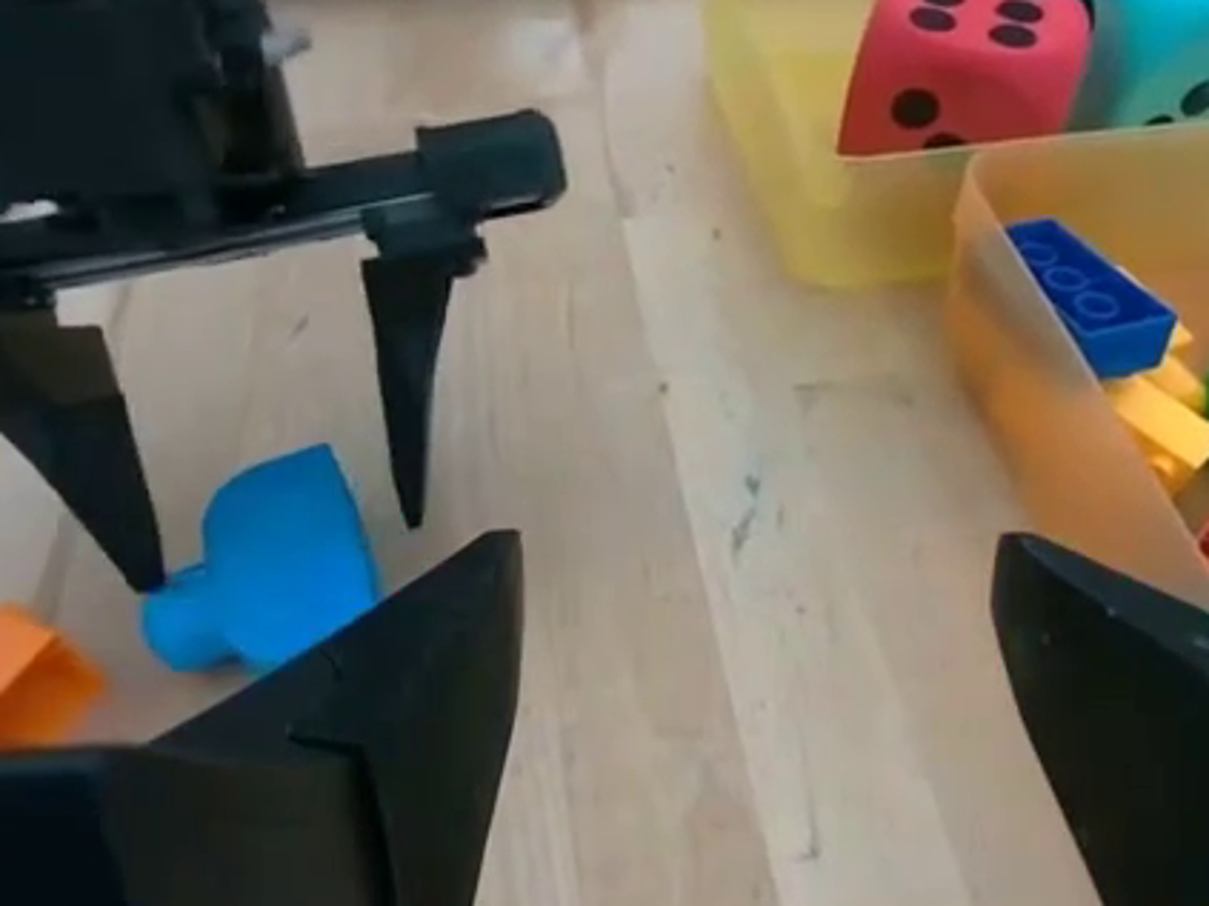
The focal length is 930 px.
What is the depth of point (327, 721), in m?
0.063
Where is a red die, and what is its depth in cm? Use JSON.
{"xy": [970, 67], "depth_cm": 32.1}
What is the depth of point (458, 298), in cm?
34.8
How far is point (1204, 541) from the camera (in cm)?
27.0
